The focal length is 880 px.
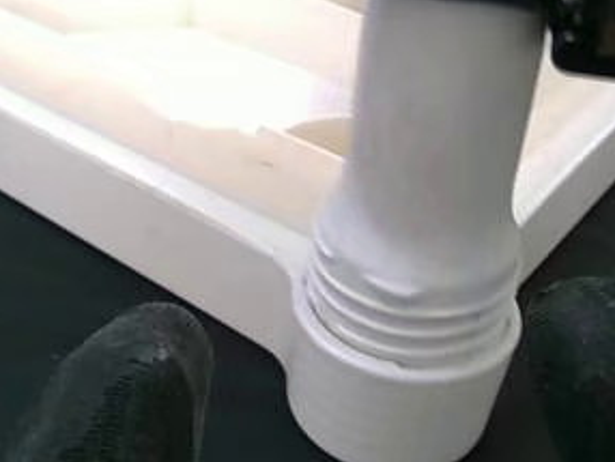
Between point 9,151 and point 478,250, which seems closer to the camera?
point 478,250

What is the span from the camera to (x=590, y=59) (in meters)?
0.156

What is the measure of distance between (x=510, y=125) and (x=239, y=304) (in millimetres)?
102

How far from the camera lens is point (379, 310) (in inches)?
7.55

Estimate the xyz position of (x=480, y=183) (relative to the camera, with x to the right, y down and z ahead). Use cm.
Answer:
(3.6, -1.0, 18.0)

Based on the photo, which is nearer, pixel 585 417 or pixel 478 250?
pixel 585 417

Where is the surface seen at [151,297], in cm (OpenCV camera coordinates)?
(-4.7, 2.0, 26.4)

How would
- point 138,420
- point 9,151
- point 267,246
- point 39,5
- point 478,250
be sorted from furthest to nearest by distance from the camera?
point 39,5 > point 9,151 > point 267,246 > point 478,250 > point 138,420

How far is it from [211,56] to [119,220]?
16.0 centimetres

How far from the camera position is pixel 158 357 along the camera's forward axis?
0.280ft

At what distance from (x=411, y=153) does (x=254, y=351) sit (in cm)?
9.2

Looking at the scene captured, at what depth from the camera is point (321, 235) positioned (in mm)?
201

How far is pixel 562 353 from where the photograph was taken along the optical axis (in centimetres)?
8.7

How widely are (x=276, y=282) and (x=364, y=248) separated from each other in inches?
1.87

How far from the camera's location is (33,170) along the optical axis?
0.940 ft

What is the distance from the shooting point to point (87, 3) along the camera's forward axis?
1.338ft

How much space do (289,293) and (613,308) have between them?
150 mm

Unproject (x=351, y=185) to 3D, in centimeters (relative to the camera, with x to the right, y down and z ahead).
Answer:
(1.0, -1.0, 19.2)

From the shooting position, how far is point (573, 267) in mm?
303

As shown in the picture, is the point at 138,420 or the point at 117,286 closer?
the point at 138,420

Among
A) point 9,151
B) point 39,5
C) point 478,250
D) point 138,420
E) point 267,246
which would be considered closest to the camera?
point 138,420

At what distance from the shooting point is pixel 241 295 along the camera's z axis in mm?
243

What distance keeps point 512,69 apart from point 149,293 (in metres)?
0.143
